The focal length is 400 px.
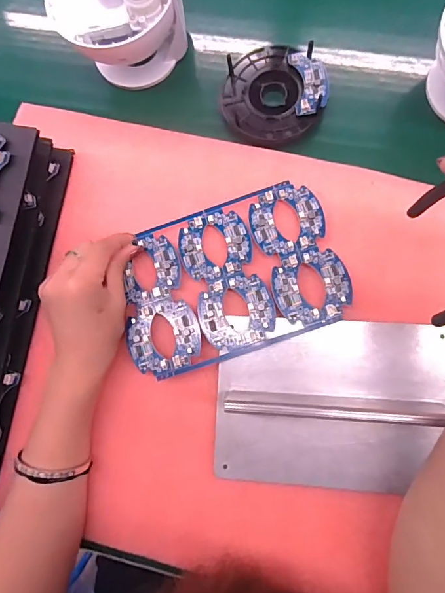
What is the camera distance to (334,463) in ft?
1.134

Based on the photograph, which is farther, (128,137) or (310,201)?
(128,137)

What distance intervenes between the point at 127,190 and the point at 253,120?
143 millimetres

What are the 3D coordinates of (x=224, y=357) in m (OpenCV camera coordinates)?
(0.002, 0.055, 0.361)

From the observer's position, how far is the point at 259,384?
1.162ft

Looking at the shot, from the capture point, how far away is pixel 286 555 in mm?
339

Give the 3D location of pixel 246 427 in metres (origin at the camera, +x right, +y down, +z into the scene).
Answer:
(0.021, 0.112, 0.346)

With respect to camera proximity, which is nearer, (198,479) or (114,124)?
(198,479)

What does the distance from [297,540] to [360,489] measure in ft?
0.224

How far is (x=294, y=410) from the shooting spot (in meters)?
0.311

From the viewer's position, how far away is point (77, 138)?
0.406 metres

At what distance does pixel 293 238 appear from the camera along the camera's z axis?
1.186 ft

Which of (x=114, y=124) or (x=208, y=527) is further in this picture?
(x=114, y=124)

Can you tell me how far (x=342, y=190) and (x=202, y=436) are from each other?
0.257m

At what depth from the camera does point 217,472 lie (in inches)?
13.83

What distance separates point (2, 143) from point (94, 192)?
0.290 feet

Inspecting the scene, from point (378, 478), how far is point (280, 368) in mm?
122

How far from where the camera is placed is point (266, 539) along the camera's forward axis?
1.118 ft

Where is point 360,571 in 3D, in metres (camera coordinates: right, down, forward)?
(0.114, 0.228, 0.337)

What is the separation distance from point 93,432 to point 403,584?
270 millimetres

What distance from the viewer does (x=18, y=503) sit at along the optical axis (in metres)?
0.330
